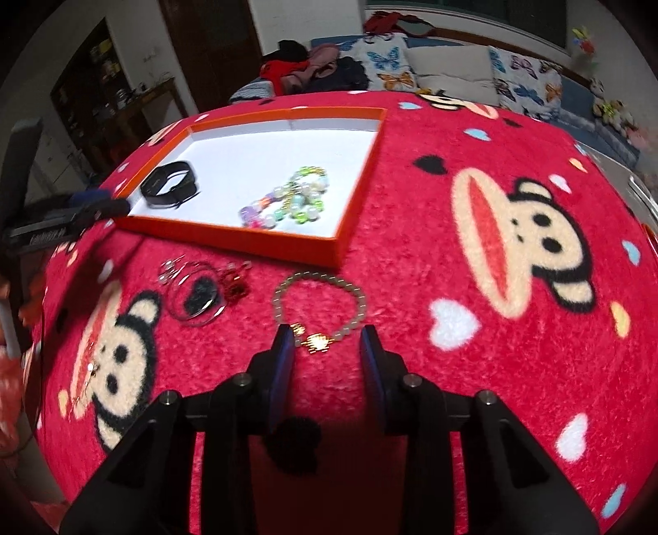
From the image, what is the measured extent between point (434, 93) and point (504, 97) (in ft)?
1.580

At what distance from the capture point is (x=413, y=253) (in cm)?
15.3

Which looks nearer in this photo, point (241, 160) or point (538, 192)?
point (538, 192)

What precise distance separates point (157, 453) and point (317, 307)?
0.112m

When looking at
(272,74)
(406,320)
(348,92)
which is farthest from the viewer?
(272,74)

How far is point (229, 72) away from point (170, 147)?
210.8 centimetres

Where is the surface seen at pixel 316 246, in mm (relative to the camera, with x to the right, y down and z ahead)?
(-7, -12, 134)

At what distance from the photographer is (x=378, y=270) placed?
15.0cm

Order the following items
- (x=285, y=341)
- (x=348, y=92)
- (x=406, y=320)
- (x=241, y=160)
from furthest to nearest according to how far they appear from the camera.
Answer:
1. (x=348, y=92)
2. (x=241, y=160)
3. (x=406, y=320)
4. (x=285, y=341)

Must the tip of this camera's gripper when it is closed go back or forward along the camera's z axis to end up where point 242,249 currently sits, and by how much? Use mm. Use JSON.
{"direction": "forward", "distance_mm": 34}

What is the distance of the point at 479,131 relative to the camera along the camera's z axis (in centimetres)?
22.9

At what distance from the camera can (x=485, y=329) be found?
0.388 ft

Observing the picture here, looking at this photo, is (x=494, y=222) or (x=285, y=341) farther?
(x=494, y=222)

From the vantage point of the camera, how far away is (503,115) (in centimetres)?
25.9

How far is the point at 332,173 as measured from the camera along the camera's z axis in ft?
0.660

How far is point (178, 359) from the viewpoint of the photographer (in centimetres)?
12.9

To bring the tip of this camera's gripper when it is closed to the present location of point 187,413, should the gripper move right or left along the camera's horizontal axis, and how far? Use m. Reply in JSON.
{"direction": "left", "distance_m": 0.044}

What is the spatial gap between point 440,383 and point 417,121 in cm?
27.6

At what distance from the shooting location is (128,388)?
0.117m

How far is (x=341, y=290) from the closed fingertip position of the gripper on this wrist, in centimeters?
3.0

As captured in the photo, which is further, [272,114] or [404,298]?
[272,114]

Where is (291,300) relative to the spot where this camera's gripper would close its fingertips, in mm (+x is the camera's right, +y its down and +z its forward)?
(-24, -19, 17)

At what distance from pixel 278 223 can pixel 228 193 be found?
0.072 meters

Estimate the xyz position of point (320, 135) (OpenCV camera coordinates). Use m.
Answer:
(-0.011, -0.144, 0.244)

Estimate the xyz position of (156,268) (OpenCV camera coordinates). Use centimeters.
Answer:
(-14.6, -0.2, 17.5)

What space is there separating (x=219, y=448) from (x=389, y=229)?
155 mm

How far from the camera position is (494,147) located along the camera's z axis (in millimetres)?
207
